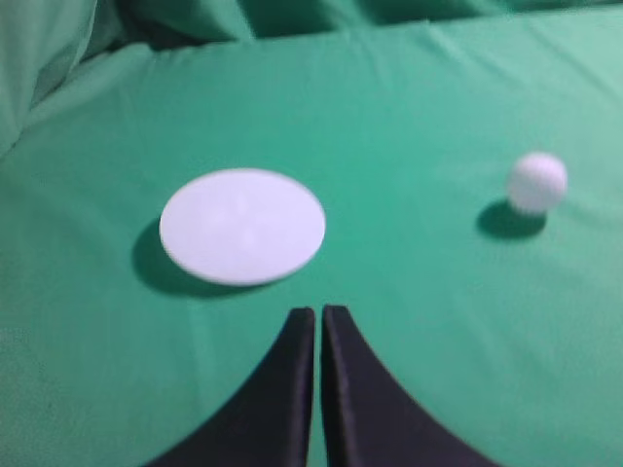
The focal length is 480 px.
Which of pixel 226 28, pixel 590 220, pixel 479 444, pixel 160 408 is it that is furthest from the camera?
pixel 226 28

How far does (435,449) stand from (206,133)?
1.427ft

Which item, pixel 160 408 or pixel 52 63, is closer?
pixel 160 408

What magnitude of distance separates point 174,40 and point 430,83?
1.188 ft

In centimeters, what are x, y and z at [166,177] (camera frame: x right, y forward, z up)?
(-12.4, 41.2, 3.4)

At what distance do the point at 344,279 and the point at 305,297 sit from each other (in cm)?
2.8

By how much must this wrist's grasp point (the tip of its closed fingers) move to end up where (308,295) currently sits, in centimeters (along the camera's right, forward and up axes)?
(-0.5, 17.9, -1.7)

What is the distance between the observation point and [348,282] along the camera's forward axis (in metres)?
0.306

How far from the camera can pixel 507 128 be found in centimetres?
43.8

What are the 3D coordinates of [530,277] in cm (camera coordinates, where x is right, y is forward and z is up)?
(13.6, 30.0, -3.8)

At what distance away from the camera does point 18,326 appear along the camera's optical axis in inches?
11.49

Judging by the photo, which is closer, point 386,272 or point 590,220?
point 386,272

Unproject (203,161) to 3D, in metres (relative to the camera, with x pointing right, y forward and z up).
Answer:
(-0.097, 0.430, 0.051)

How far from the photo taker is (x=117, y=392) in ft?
0.836

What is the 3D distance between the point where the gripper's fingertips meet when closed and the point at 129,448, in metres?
0.163

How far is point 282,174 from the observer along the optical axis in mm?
406

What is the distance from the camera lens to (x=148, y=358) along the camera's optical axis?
0.886 feet

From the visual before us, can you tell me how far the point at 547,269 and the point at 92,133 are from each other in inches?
16.60

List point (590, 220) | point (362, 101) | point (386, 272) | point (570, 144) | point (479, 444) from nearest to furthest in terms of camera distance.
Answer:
point (479, 444), point (386, 272), point (590, 220), point (570, 144), point (362, 101)

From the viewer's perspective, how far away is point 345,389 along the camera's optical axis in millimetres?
81

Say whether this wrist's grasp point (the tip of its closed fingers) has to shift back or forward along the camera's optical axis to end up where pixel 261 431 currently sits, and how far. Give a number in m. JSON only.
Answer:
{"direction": "back", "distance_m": 0.053}

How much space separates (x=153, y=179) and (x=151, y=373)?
19.4cm

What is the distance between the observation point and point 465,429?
230 millimetres

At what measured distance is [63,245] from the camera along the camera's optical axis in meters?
0.348

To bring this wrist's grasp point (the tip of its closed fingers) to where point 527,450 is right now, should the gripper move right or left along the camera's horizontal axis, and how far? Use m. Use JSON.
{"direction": "right", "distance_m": 0.096}

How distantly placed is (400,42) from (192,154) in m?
0.336
